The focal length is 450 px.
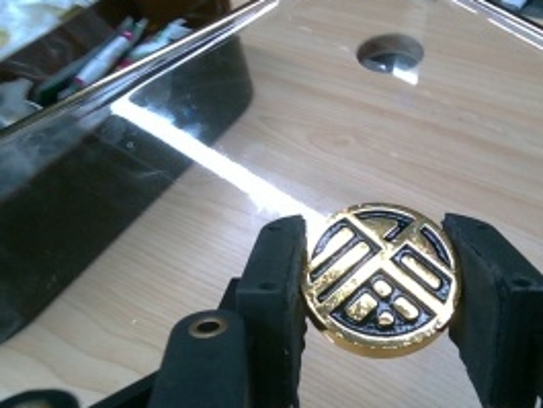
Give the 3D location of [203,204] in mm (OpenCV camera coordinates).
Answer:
(-39, 0, 272)

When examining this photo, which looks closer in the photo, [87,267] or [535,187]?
[535,187]

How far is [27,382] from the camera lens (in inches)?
8.82

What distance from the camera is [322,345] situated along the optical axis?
0.669ft

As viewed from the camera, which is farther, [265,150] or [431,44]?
[431,44]

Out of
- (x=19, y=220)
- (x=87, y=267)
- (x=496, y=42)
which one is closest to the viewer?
(x=19, y=220)

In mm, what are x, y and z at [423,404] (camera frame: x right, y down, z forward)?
(64, 85, 179)

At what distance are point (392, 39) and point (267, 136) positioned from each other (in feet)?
0.434

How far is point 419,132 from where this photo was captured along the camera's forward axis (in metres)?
0.274

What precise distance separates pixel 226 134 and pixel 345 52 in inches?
4.51

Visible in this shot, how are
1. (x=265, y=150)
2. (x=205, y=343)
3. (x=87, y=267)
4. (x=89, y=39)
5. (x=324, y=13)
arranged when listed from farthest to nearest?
(x=324, y=13), (x=89, y=39), (x=265, y=150), (x=87, y=267), (x=205, y=343)

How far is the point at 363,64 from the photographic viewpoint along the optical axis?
1.068 ft

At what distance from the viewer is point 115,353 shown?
0.223 metres

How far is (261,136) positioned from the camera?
298 millimetres

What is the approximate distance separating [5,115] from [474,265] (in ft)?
0.875

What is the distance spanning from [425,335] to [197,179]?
225 millimetres

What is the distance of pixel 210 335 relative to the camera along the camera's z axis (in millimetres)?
68

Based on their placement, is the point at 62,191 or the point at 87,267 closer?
the point at 62,191

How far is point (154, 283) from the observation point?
0.799 feet

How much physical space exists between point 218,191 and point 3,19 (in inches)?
8.03

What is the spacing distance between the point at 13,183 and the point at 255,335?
0.210m

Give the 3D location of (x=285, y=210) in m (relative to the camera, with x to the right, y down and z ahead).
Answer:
(0.009, 0.004, 0.257)

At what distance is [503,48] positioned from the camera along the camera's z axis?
1.008 feet
